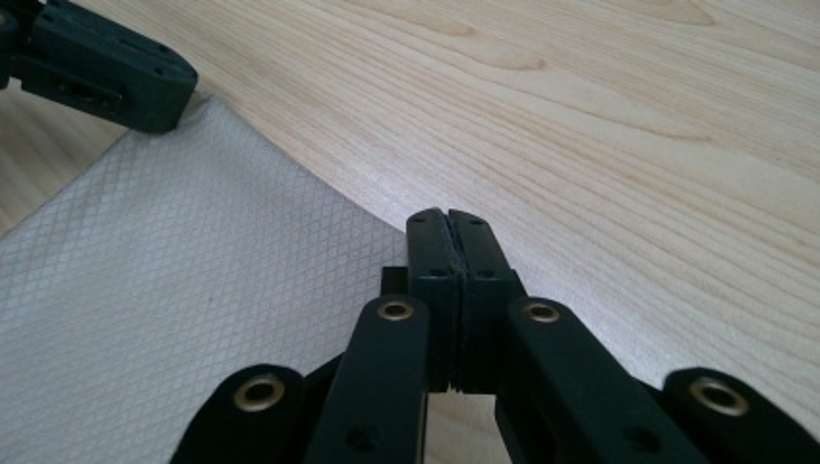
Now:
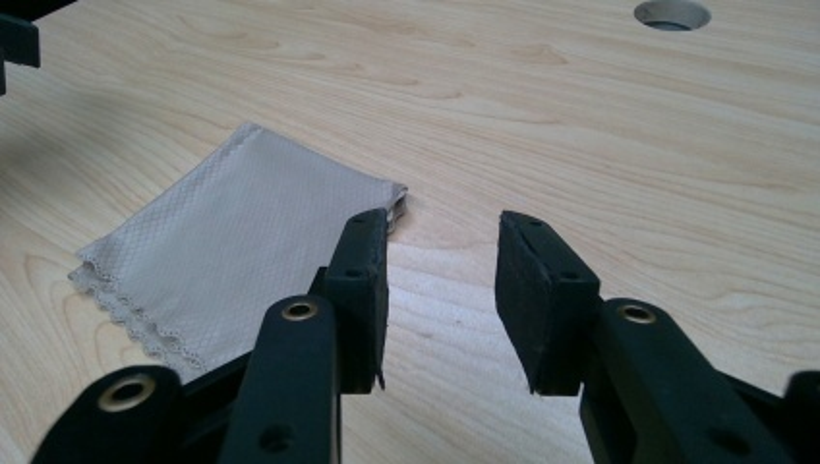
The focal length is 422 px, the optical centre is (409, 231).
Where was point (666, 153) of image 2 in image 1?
out of view
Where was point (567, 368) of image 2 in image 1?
on the gripper
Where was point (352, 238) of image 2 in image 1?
on the gripper
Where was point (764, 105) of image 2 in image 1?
out of view
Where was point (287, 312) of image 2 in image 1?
on the gripper
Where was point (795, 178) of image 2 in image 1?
out of view
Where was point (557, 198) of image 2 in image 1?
[718, 298]
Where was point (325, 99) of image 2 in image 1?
[324, 46]
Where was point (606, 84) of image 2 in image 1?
[784, 72]
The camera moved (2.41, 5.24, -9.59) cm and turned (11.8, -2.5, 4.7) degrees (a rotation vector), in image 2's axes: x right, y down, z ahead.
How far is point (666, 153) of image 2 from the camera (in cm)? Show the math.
Same point in image 1: out of view, so can't triangulate
Depth ≈ 21.9 cm
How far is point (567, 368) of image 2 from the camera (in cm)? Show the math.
Same point in image 1: it moves with the camera, so can't triangulate
Depth ≈ 7.6 cm
